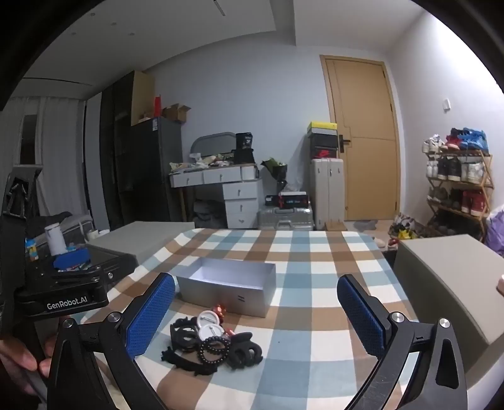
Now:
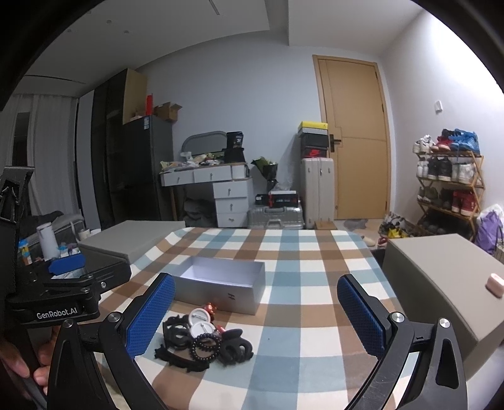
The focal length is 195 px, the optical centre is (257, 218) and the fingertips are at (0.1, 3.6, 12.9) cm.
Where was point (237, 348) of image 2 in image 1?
[246, 351]
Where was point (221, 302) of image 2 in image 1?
[230, 304]
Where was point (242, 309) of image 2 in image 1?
[252, 311]
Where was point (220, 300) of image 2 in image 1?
[230, 302]
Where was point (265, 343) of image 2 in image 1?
[275, 346]
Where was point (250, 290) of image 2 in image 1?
[260, 292]
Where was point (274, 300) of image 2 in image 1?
[285, 303]
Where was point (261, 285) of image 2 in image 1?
[272, 287]
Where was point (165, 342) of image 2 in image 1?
[172, 345]
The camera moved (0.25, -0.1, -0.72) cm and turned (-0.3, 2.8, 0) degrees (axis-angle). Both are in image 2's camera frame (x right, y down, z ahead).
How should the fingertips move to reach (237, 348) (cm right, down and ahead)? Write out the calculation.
Same point in image 1: (246, 351)
Lens distortion: too large to triangulate
Estimated depth ≈ 22.2 cm
Right of the camera ≈ -2.7 cm
Down from the camera ≈ 17.7 cm
Offset = (right, down, depth) - fingertips = (-2.7, 17.7, 22.2) - (0.1, 3.6, 12.9) = (-2.8, 14.1, 9.3) cm
Between the fingers? no
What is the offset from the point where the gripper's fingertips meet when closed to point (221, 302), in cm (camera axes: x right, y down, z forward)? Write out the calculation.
Same point in image 1: (230, 304)
Lens distortion: small
With the camera's turn undone = (230, 304) rotated by (0.3, -2.8, 0) degrees = (220, 303)
Disparity in x = 220 - 221 = -1 px, too small to triangulate
Estimated depth ≈ 33.4 cm
Right of the camera ≈ -6.7 cm
Down from the camera ≈ 15.6 cm
Offset = (right, down, depth) - fingertips = (-6.7, 15.6, 33.4) - (0.1, 3.6, 12.9) = (-6.8, 12.0, 20.5) cm
Between the fingers? no
